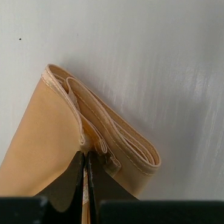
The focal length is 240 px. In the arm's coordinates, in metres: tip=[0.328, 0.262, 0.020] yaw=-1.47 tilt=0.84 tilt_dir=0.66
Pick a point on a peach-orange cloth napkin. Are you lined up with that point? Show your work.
Peach-orange cloth napkin: at (46, 136)
Where the gripper would land if lowered vertically: (90, 155)
Gap right in the image ≈ -0.028 m
Gap up in the image ≈ 0.011 m
Image right, in the arm's axes = (cos(yaw), sin(yaw)) = (cos(-1.47), sin(-1.47)) = (0.101, -0.995)
Image up, in the arm's axes = (-sin(yaw), cos(yaw)) = (0.995, 0.101)
Move = gap right × image right + gap up × image up = -0.028 × (0.101, -0.995) + 0.011 × (0.995, 0.101) = (0.008, 0.029) m
New position = tip + move = (0.328, 0.262) + (0.008, 0.029) = (0.336, 0.291) m
Distance to move = √(0.008² + 0.029²) = 0.030 m
Lined up (within 0.02 m)? 0.030 ≥ 0.02, so no
